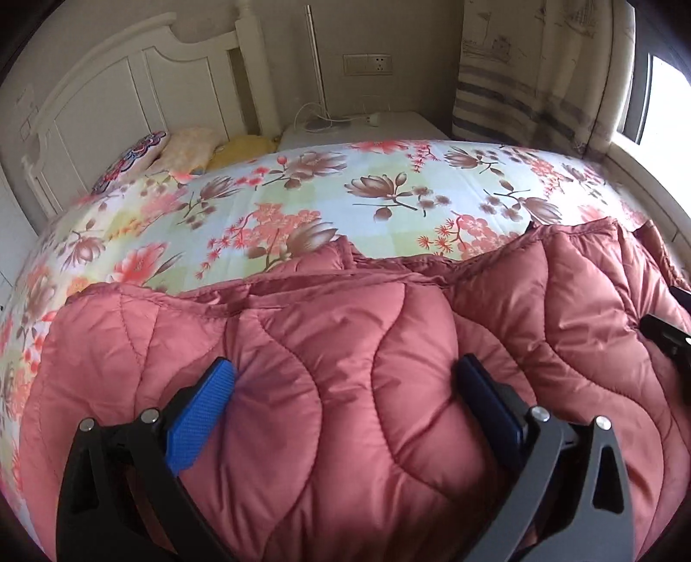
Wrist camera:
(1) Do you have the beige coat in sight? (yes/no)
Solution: No
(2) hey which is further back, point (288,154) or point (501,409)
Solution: Point (288,154)
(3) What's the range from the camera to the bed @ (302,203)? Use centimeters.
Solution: Around 24.5 centimeters
